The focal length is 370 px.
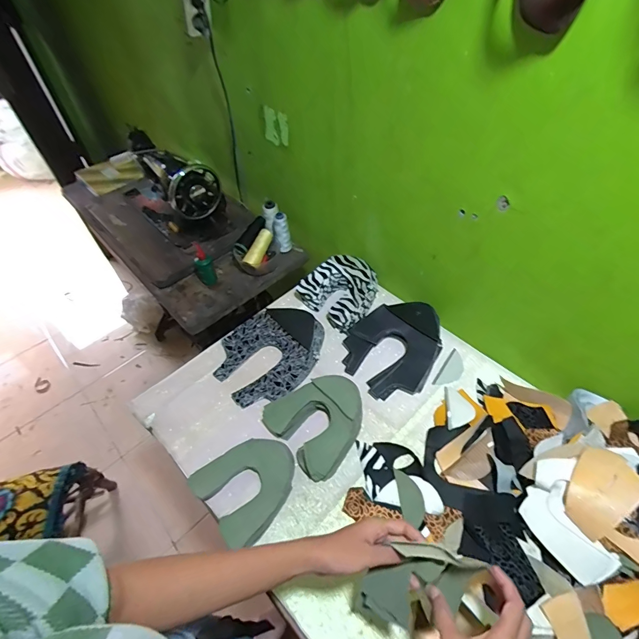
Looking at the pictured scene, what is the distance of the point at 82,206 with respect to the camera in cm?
117.8

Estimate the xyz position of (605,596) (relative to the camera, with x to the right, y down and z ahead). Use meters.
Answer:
(0.395, 0.382, 0.516)

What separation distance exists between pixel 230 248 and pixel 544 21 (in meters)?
0.79

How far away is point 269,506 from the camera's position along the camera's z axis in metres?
0.62

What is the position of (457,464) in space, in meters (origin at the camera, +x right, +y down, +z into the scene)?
(0.241, 0.253, 0.653)

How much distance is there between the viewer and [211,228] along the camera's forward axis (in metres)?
1.05

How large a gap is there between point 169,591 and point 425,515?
40.1cm

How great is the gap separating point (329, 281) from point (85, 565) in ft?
2.27

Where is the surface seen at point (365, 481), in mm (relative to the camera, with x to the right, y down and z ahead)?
(81, 284, 654)

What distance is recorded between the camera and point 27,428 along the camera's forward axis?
4.772 feet

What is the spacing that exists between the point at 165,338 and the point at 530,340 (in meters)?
1.52

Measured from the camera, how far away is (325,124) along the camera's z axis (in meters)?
0.79

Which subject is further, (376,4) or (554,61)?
(376,4)

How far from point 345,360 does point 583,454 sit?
0.44 metres

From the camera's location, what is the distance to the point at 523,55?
45.5 cm

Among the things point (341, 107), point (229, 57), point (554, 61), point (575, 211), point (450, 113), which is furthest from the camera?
point (229, 57)

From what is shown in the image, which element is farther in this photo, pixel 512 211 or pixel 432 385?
pixel 432 385

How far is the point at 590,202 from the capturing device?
488mm

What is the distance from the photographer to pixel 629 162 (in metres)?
0.44

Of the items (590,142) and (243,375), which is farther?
(243,375)

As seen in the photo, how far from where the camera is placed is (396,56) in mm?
594

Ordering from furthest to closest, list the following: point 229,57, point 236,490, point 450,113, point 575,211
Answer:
1. point 229,57
2. point 236,490
3. point 450,113
4. point 575,211

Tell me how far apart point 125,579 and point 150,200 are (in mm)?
1124
